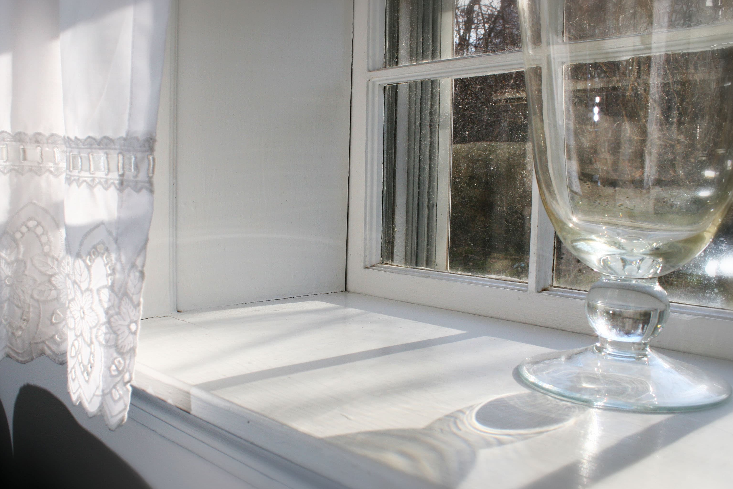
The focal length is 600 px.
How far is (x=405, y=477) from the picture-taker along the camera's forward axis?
395 mm

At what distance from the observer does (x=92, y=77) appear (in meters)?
0.62

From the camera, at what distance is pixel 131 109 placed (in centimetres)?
59

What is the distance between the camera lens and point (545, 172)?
1.77 feet

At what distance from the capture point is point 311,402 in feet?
1.77

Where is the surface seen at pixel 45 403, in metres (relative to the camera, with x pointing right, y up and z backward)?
(-0.51, -0.25, -0.95)

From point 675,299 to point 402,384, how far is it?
0.39m

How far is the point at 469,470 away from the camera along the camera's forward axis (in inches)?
16.0

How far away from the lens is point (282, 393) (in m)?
0.56

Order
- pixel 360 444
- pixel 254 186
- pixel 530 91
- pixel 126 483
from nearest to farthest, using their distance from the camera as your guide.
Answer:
pixel 360 444, pixel 530 91, pixel 126 483, pixel 254 186

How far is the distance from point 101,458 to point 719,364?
30.6 inches

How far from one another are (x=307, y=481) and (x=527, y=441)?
17 cm

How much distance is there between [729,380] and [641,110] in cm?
31

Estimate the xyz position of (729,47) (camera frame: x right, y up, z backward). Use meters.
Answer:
(0.27, 0.15, -0.46)

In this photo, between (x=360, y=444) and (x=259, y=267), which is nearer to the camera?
(x=360, y=444)

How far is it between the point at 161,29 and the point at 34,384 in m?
0.67

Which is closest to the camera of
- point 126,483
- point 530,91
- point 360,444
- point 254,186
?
point 360,444

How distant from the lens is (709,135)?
466 mm

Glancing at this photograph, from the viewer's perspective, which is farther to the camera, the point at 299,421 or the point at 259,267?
the point at 259,267

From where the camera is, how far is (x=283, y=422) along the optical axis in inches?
19.3

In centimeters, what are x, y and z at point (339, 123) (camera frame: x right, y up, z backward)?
(-5, 22, -107)

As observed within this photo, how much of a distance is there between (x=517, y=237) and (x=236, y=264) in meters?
0.44

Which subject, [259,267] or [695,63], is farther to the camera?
[259,267]
